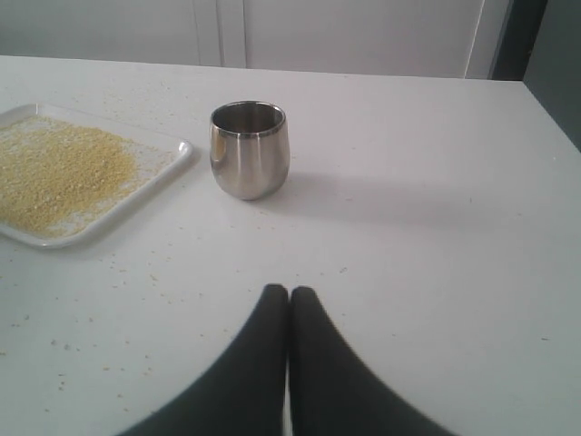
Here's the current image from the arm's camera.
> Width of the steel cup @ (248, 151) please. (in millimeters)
79 mm
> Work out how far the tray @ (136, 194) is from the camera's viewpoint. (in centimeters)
45.9 cm
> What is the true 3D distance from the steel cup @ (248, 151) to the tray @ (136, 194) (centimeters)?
13.0 cm
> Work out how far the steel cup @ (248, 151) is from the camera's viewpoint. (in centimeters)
41.9 cm
